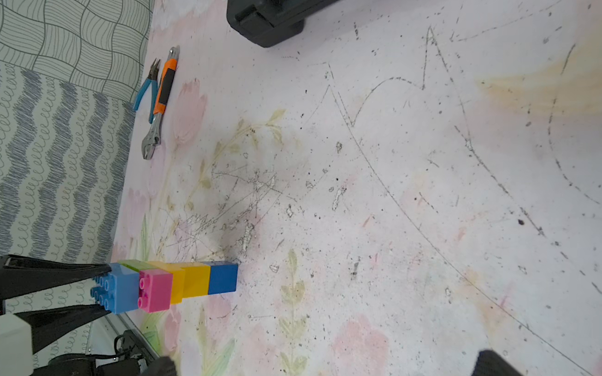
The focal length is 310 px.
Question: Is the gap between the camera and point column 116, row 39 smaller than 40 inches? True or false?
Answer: True.

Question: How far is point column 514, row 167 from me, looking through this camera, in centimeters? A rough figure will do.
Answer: 20 centimeters.

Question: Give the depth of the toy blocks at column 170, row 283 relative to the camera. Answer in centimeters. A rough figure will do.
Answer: 31 centimeters.

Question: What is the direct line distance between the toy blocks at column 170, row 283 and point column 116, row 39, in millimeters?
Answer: 623 millimeters.

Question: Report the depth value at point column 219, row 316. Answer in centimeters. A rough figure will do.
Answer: 41 centimeters.

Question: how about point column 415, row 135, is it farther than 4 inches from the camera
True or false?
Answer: True.

